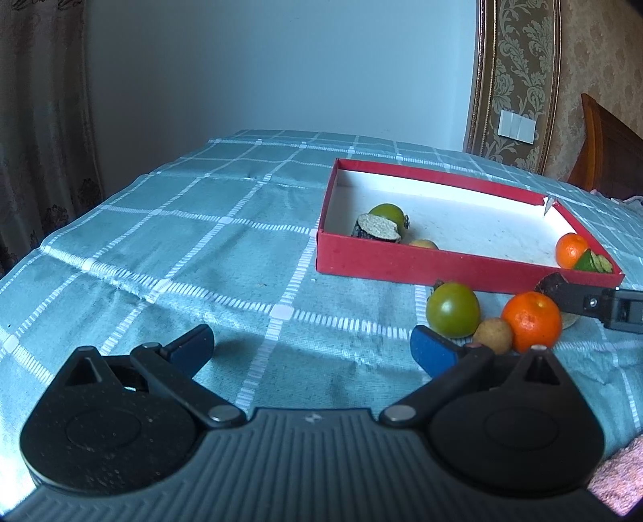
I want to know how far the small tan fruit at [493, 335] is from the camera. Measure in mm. 142 mm
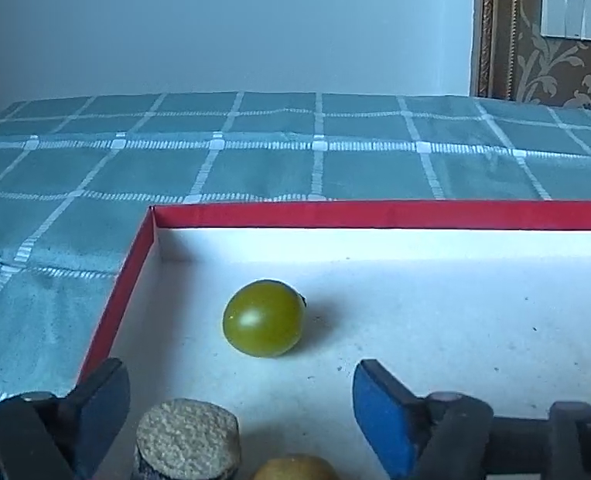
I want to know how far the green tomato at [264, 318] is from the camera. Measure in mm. 239 mm
